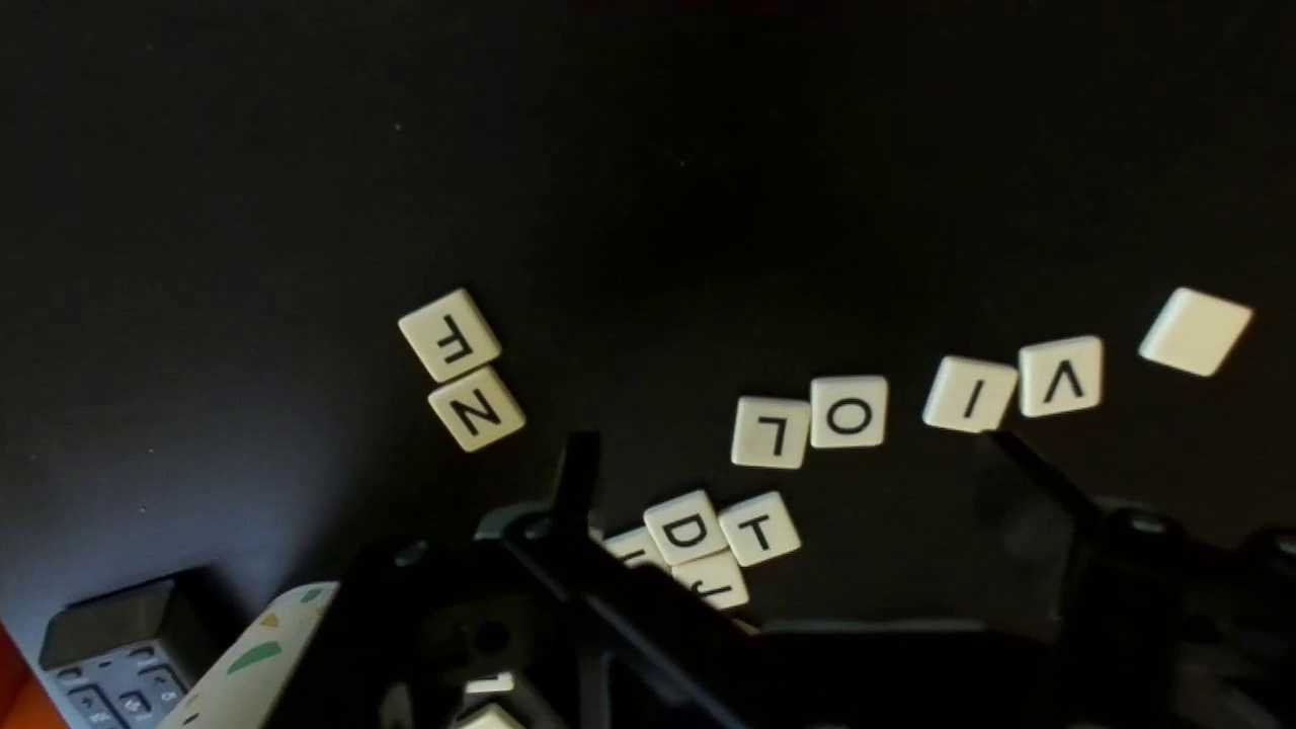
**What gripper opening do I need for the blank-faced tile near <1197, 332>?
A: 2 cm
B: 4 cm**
A: 2 cm

